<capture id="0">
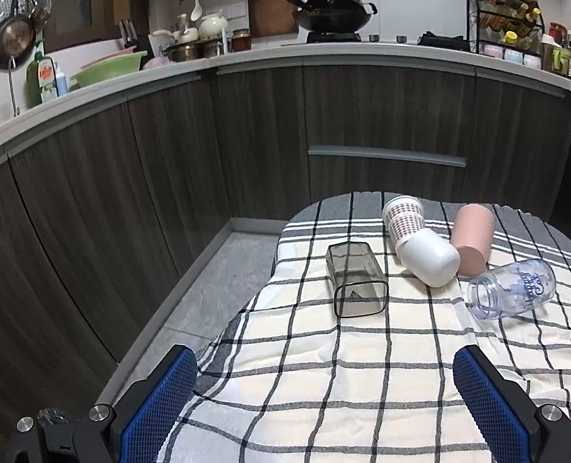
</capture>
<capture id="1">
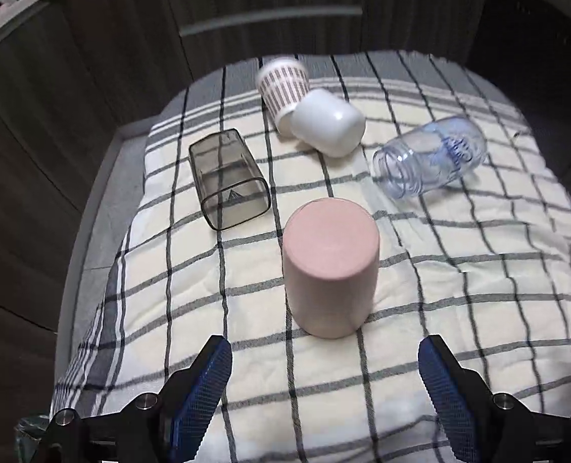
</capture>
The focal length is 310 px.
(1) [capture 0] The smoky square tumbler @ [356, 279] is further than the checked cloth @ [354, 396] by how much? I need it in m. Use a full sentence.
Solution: Compared with the checked cloth @ [354, 396], the smoky square tumbler @ [356, 279] is farther from the lens by 0.081 metres.
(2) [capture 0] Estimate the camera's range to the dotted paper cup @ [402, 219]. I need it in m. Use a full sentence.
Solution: From where the picture was taken, the dotted paper cup @ [402, 219] is about 0.455 metres away.
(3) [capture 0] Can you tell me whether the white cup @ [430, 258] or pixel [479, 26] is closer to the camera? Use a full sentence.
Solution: Of the white cup @ [430, 258] and pixel [479, 26], the lower depth value goes to the white cup @ [430, 258].
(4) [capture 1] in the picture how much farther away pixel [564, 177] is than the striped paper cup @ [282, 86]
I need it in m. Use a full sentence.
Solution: Along the depth axis, pixel [564, 177] lies beyond the striped paper cup @ [282, 86] by 0.164 metres.
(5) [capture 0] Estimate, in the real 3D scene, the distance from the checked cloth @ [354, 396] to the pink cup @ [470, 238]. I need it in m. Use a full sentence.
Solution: From the checked cloth @ [354, 396] to the pink cup @ [470, 238] it is 0.283 metres.
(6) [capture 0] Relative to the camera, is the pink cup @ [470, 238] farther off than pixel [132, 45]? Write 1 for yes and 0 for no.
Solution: 0
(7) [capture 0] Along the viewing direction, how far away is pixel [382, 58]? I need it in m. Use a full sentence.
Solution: Pixel [382, 58] appears at a camera distance of 0.887 metres.
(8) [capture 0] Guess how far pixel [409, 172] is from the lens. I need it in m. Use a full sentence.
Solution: The z-distance from the camera to pixel [409, 172] is 1.075 metres.
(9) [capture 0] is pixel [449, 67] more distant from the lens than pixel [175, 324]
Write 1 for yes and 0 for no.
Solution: 0
